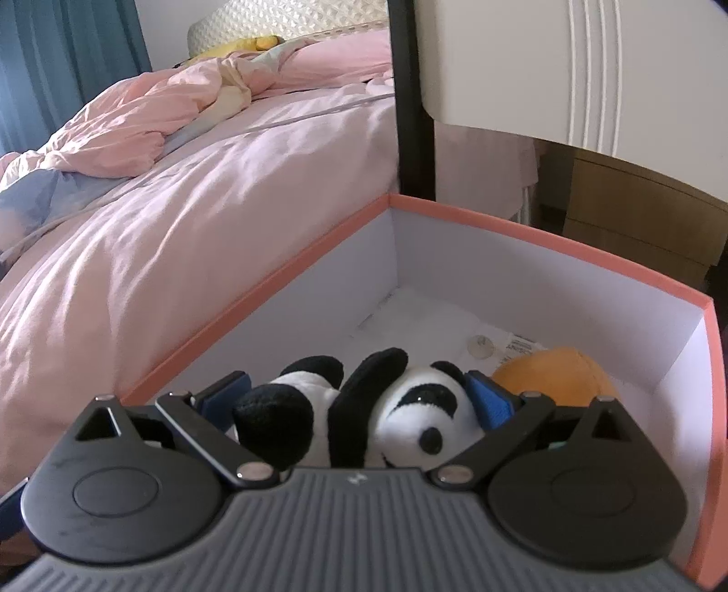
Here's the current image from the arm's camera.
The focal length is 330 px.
Let me know the depth of the spot at pixel column 643, row 345. Roughly is fine. Roughly 199 millimetres
From the camera's point of view, is the spot at pixel column 252, row 471 or the spot at pixel column 222, row 182 farther away? The spot at pixel column 222, row 182
Say the depth of the spot at pixel column 170, row 238. Roughly is fine. Roughly 208 millimetres
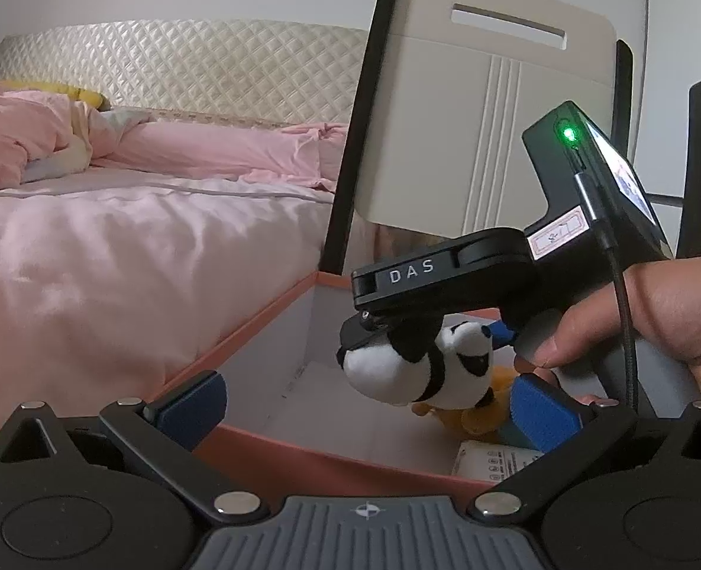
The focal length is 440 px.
Let me know the depth of the spot at pixel column 109, row 50. Roughly is fine. Roughly 1251 millimetres
From the camera's point of view, is the spot at pixel column 144, row 103 or the spot at pixel column 61, row 337 farther away? The spot at pixel column 144, row 103
Say the depth of the spot at pixel column 462, row 174. Roughly is fine. Roughly 480 millimetres
